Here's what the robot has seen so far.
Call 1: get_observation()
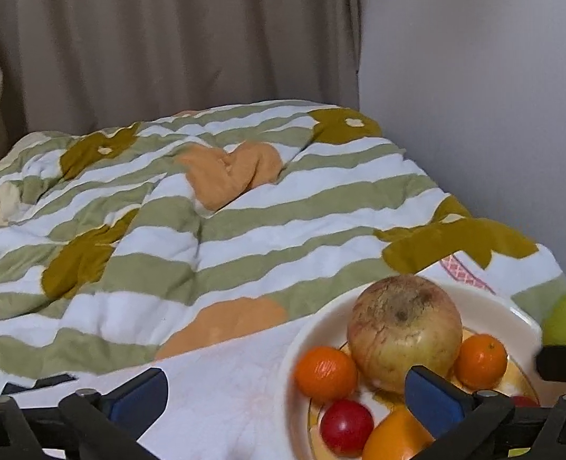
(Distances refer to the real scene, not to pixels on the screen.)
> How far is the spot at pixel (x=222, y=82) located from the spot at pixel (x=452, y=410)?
1.304 m.
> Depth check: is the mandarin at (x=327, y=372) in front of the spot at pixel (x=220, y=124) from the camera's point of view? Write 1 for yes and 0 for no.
1
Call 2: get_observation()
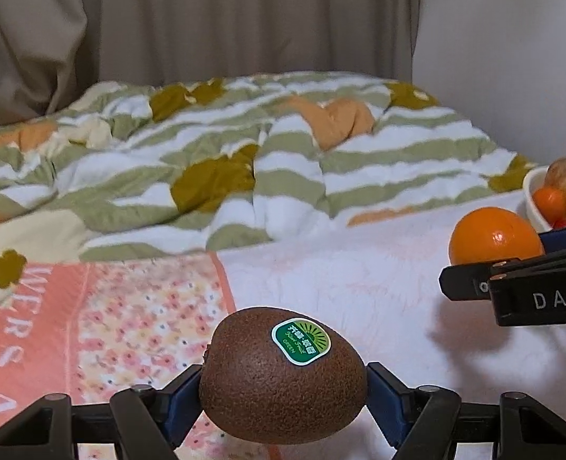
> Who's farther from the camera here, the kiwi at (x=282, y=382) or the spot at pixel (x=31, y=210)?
The spot at pixel (x=31, y=210).
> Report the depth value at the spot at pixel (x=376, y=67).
1.439 m.
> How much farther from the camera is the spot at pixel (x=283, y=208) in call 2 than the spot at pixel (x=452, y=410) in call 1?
0.474 m.
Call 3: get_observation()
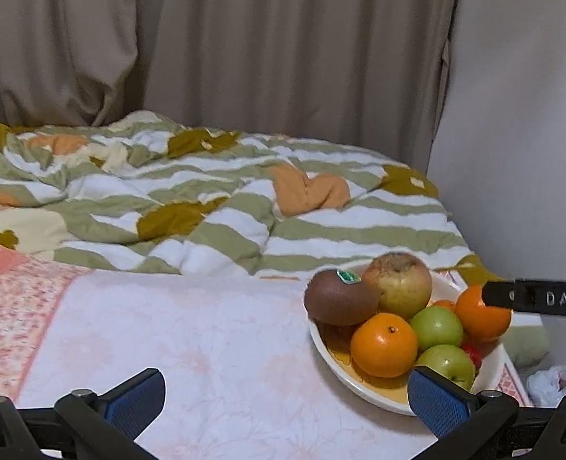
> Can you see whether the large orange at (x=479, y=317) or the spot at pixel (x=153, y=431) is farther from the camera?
The large orange at (x=479, y=317).
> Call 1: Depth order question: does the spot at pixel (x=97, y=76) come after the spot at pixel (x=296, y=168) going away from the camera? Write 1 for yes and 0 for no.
1
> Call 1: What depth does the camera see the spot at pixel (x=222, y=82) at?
1.255 m.
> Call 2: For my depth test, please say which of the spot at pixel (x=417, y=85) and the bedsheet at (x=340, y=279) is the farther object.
The spot at pixel (x=417, y=85).
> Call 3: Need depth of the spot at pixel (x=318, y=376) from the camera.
0.327 m.
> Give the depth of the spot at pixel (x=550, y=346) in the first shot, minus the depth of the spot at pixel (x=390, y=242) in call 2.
-0.151 m.
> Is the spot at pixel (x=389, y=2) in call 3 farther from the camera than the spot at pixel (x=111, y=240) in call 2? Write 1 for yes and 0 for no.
1
